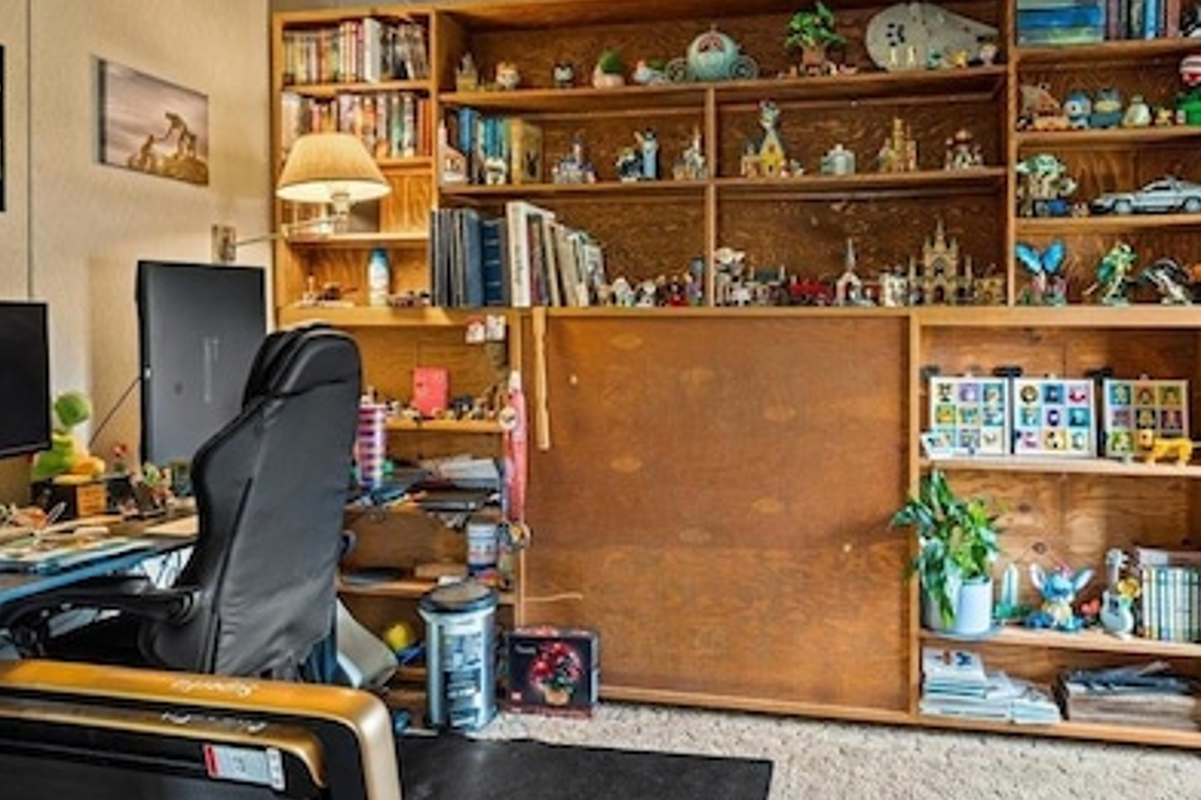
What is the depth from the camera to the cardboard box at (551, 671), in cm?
299.8
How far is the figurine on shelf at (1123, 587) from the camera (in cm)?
284.6
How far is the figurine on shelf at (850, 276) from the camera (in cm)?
303.7
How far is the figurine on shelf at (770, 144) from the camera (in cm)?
305.9
